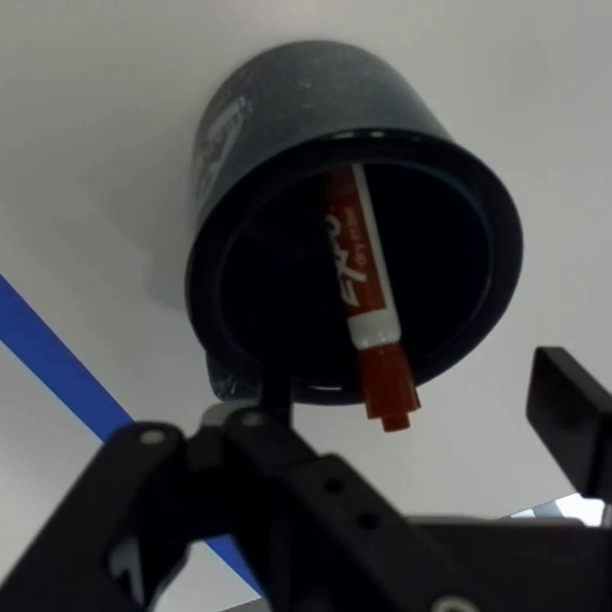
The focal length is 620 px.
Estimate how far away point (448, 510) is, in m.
0.449
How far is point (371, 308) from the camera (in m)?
0.201
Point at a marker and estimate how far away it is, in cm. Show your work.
Position in the image: (362, 247)
Edge pixels: (345, 305), (391, 294)
Apparent size = √((391 − 345)² + (305 − 294)²) = 47 px
True size ≈ 1.5 cm
Depth = focal length × true size / apparent size = 620 × 1.5 / 47 = 19.8 cm
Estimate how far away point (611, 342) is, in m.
0.353
